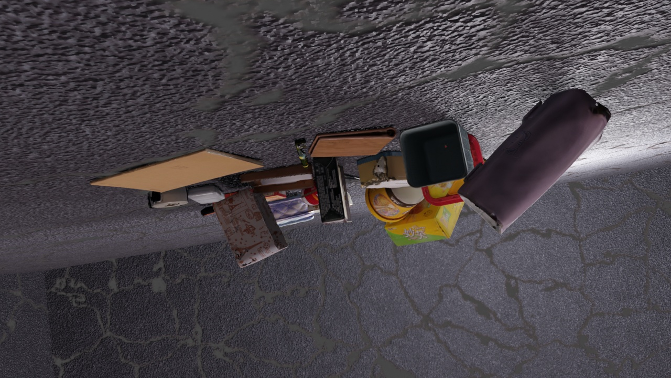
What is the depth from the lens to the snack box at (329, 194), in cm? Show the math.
Opposite edges: (325, 157), (337, 222)
Physical span across the line of sight ≈ 12.1 cm
Span in pixels = √((337 - 325)² + (222 - 157)²) = 66 px
Focal length ≈ 480 px
Distance from the camera = focal length × physical span / span in pixels = 480 × 12.1 / 66 = 88.0 cm
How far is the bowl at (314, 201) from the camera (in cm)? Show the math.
Opposite edges: (302, 196), (353, 203)
Physical span across the line of sight ≈ 12.7 cm
Span in pixels = √((353 - 302)² + (203 - 196)²) = 51 px
Distance from the camera = focal length × physical span / span in pixels = 480 × 12.7 / 51 = 119.5 cm
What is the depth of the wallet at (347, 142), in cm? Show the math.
Opposite edges: (309, 147), (392, 139)
Physical span across the line of sight ≈ 12.4 cm
Span in pixels = √((392 - 309)² + (147 - 139)²) = 83 px
Distance from the camera = focal length × physical span / span in pixels = 480 × 12.4 / 83 = 71.7 cm
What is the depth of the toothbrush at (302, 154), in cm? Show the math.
Opposite edges: (299, 138), (304, 167)
Physical span across the line of sight ≈ 4.7 cm
Span in pixels = √((304 - 299)² + (167 - 138)²) = 29 px
Distance from the camera = focal length × physical span / span in pixels = 480 × 4.7 / 29 = 77.8 cm
